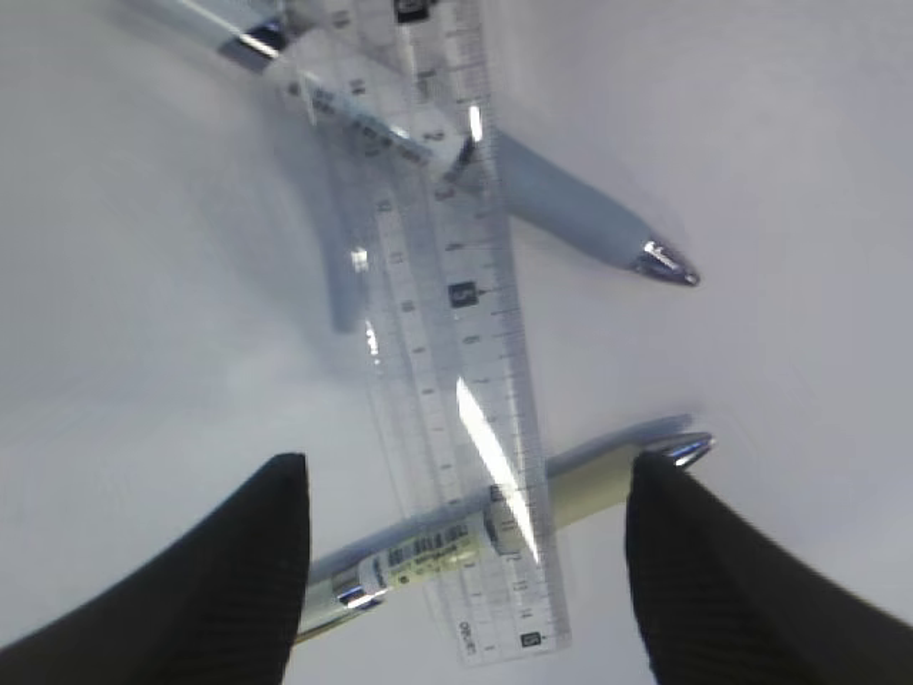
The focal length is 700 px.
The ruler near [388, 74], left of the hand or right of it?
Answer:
left
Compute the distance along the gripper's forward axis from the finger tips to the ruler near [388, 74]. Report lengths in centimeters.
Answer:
1.7
